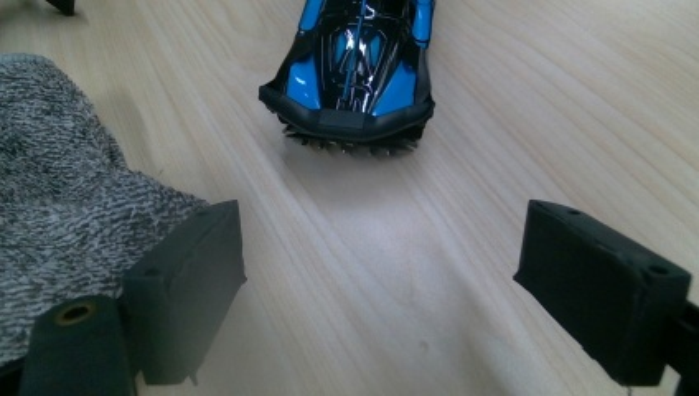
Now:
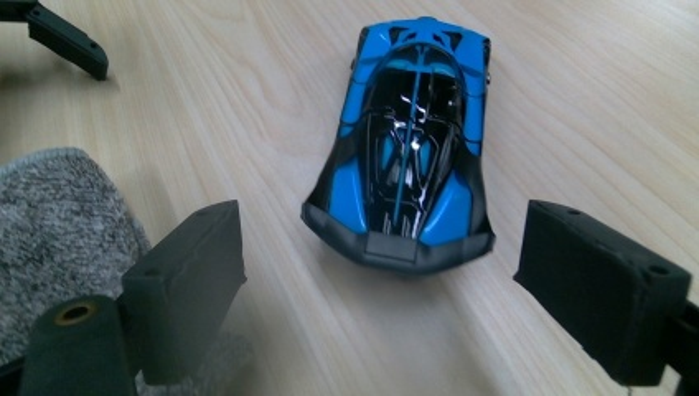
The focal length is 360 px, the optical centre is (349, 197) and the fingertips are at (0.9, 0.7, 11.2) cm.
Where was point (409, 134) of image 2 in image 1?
[359, 29]
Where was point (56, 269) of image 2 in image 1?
[30, 163]
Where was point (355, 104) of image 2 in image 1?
[312, 13]
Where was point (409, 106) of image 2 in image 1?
[360, 6]
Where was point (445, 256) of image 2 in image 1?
[391, 121]
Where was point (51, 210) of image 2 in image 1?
[22, 109]
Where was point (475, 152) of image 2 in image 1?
[422, 46]
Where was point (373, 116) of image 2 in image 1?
[327, 17]
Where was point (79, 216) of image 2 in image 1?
[50, 116]
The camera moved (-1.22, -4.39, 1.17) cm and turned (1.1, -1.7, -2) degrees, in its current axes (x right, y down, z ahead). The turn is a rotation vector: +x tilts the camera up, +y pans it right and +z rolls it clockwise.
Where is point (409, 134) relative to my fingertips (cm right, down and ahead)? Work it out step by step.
Same point in image 1: (359, 29)
Lens distortion: small
With the camera's turn undone = (359, 29) rotated by (-1.1, 1.7, 2) degrees = (375, 38)
Disparity in y = 38 − 134 = -96 px
Pixels from centre = 38 − 197 = -159 px
Depth = (focal length × move down − pixels from centre × move ahead) ÷ disparity = (360 × (-4.39) − (-159) × 1.17) ÷ (-96) = (-1580.4 − (-186.03)) ÷ (-96) = -1394.37 ÷ (-96) = 14.5 cm
Right of the camera = (x − centre x) × depth ÷ focal length = (409 − 349) × 14.5 ÷ 360 = 2.4 cm
Down from the camera = (y − centre y) × depth ÷ focal length = (134 − 197) × 14.5 ÷ 360 = -2.5 cm
Offset = (right, down, depth) − fingertips = (2.4, -2.5, 14.5) − (0.9, 0.7, 11.2) = (1.5, -3.2, 3.3) cm
Would the fingertips close on that exact spot? no
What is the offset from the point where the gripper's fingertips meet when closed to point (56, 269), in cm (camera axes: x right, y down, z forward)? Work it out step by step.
Same point in image 1: (30, 163)
Lens distortion: small
With the camera's turn undone = (30, 163) rotated by (-1.1, 1.7, 2) degrees = (50, 160)
Disparity in y = 160 − 269 = -109 px
Pixels from centre = 160 − 197 = -37 px
Depth = (focal length × move down − pixels from centre × move ahead) ÷ disparity = (360 × (-4.39) − (-37) × 1.17) ÷ (-109) = (-1580.4 − (-43.29)) ÷ (-109) = -1537.11 ÷ (-109) = 14.1 cm
Right of the camera = (x − centre x) × depth ÷ focal length = (56 − 349) × 14.1 ÷ 360 = -11.5 cm
Down from the camera = (y − centre y) × depth ÷ focal length = (269 − 197) × 14.1 ÷ 360 = 2.8 cm
Offset = (right, down, depth) − fingertips = (-11.5, 2.8, 14.1) − (0.9, 0.7, 11.2) = (-12.4, 2.1, 2.9) cm
Would the fingertips close on that exact spot? no
